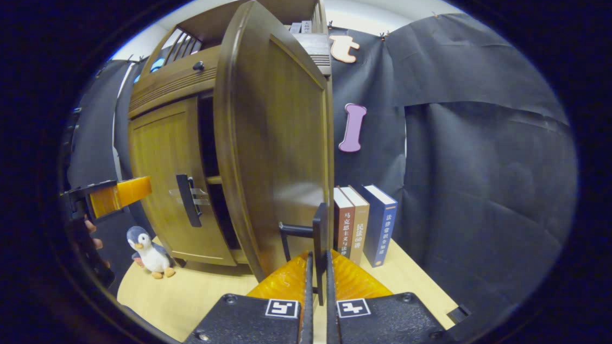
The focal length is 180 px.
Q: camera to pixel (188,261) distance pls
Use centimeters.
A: 51.8
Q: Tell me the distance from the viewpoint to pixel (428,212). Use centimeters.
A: 74.4
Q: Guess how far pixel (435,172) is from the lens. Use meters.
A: 0.661
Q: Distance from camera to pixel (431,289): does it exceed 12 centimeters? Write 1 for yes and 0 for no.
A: 1
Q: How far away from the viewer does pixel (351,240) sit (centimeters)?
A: 47.0
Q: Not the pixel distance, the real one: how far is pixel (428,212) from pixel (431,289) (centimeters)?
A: 54.7
